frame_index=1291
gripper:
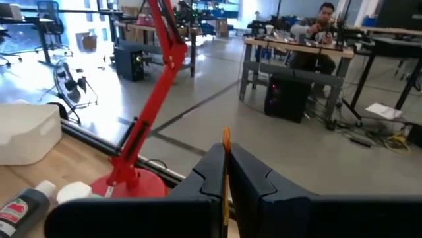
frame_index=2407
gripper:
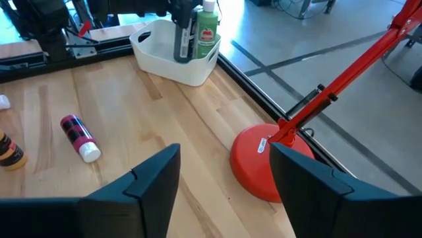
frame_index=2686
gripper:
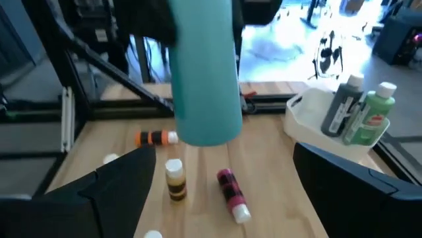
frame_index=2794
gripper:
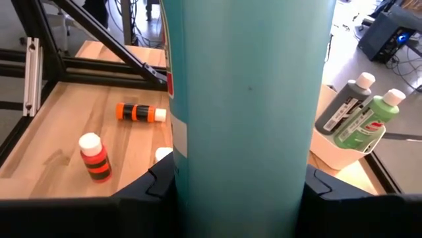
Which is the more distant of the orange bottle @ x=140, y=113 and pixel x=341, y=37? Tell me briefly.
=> Pixel x=341, y=37 lies farther out.
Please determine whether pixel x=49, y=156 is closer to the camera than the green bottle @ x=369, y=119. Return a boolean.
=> true
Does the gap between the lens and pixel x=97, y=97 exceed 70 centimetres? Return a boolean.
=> false
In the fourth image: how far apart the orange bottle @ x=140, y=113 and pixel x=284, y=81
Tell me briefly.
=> Around 42 centimetres, point to point.
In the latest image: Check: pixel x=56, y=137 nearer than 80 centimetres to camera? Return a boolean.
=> true
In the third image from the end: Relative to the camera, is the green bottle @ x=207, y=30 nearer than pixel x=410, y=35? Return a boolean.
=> true
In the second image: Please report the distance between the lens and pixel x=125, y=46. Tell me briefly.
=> Pixel x=125, y=46 sits about 59 centimetres away.
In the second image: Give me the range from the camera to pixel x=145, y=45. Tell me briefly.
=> About 56 centimetres from the camera.
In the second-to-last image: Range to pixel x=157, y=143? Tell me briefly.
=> 51 centimetres, roughly.
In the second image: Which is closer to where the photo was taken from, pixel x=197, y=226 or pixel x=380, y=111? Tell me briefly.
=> Pixel x=197, y=226 is closer to the camera.
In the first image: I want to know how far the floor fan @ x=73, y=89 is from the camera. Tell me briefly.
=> That's 220 centimetres.
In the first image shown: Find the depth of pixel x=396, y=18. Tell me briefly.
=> The depth is 206 centimetres.
